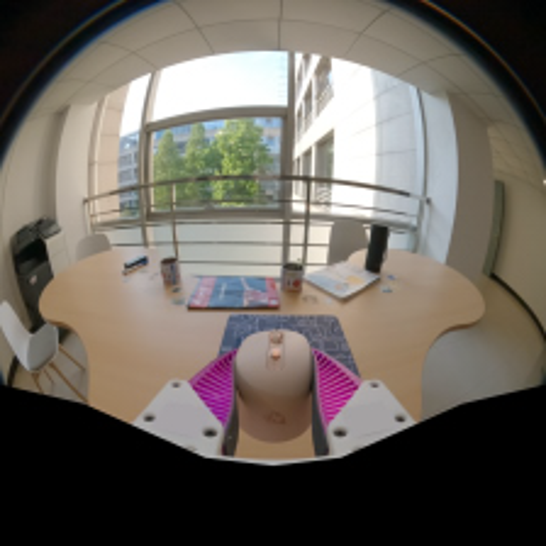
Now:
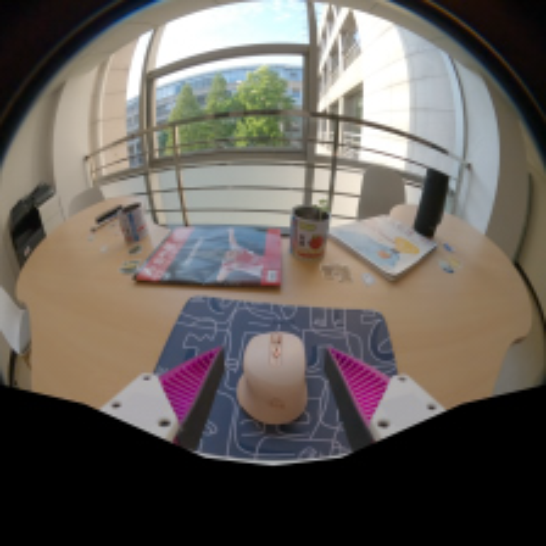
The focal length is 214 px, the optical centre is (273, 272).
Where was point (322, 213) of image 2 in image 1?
[299, 266]
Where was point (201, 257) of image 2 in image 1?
[228, 293]
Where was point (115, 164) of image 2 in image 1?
[113, 213]
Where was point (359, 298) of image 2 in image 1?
[323, 310]
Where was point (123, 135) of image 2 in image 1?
[121, 184]
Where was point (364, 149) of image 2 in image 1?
[332, 204]
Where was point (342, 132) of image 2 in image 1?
[314, 191]
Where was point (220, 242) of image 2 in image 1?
[238, 285]
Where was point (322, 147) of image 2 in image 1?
[297, 205]
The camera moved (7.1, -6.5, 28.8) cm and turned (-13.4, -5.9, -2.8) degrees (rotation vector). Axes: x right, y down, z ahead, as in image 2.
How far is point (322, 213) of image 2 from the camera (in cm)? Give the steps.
Match in image 1: (299, 266)
Lens distortion: small
With the camera's turn undone = (299, 266) rotated by (13.4, 5.9, 2.8) degrees = (325, 216)
Shift in x = 325 − 322 = 3 px, too small to triangulate
Depth by eye ≈ 39.1 cm
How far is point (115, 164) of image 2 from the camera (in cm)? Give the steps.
Match in image 1: (113, 213)
Lens distortion: too large to triangulate
Depth by eye ≈ 167.7 cm
